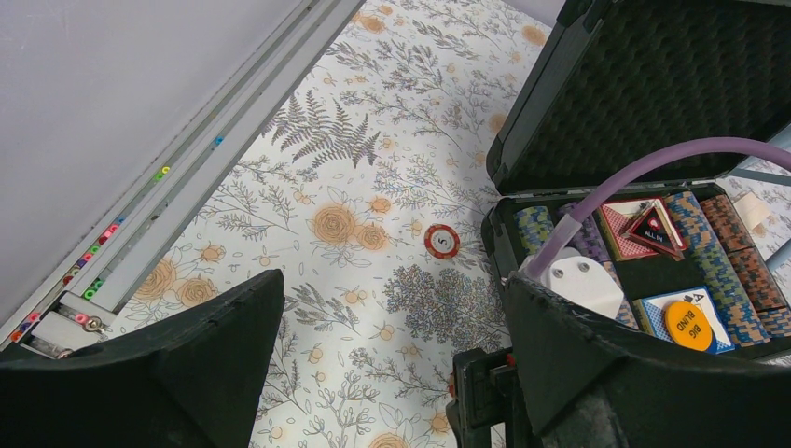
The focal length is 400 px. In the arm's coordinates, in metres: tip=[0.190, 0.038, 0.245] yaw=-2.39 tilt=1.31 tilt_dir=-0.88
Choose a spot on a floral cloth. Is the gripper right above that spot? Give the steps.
Floral cloth: pixel (361, 170)
Spot straight below the gripper: (331, 356)
Gap right in the picture: about 0.019 m
Gap up in the picture: about 0.199 m
Picture right, in the arm's axes = (cos(yaw), sin(yaw)) = (cos(-2.39), sin(-2.39)) = (-0.731, -0.683)
Picture up, in the arm's axes = (-sin(yaw), cos(yaw)) = (0.683, -0.731)
Move = gap right * picture right + gap up * picture up = 0.019 * (-0.731, -0.683) + 0.199 * (0.683, -0.731) = (0.122, -0.158) m
Target = tip + move = (0.190, 0.038) + (0.122, -0.158) = (0.312, -0.120) m
Distance to move = sqrt(0.122^2 + (-0.158)^2) = 0.200 m
Lined up (within 0.02 m)? 0.200 >= 0.02, so no
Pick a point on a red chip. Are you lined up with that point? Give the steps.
Red chip: pixel (443, 243)
Spot straight below the gripper: (331, 356)
Gap right in the picture: about 0.112 m
Gap up in the picture: about 0.121 m
Picture right, in the arm's axes = (cos(yaw), sin(yaw)) = (cos(-2.39), sin(-2.39)) = (-0.731, -0.683)
Picture up, in the arm's axes = (-sin(yaw), cos(yaw)) = (0.683, -0.731)
Move = gap right * picture right + gap up * picture up = 0.112 * (-0.731, -0.683) + 0.121 * (0.683, -0.731) = (0.001, -0.165) m
Target = tip + move = (0.190, 0.038) + (0.001, -0.165) = (0.191, -0.127) m
Distance to move = sqrt(0.001^2 + (-0.165)^2) = 0.165 m
Lined up (within 0.02 m)? 0.165 >= 0.02, so no
